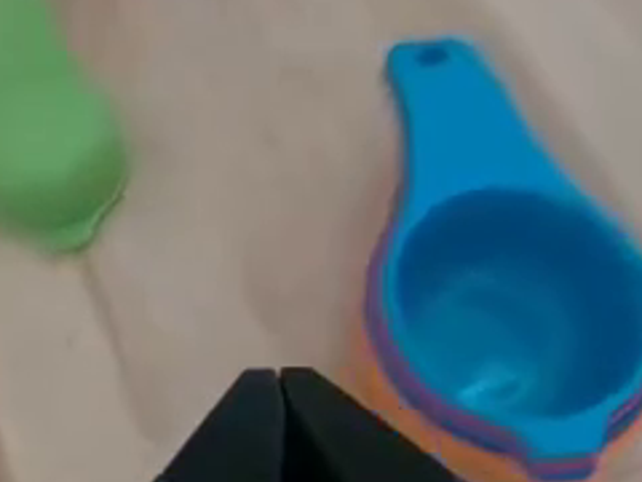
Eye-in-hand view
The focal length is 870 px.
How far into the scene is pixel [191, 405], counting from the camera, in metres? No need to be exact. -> about 0.27 metres
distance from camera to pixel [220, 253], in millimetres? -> about 299 millimetres
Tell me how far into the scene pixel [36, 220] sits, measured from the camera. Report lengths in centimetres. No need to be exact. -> about 29 centimetres
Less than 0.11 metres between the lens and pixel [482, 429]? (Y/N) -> N
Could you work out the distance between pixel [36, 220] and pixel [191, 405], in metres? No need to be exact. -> about 0.08 metres
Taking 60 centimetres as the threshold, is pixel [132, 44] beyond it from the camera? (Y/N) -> N
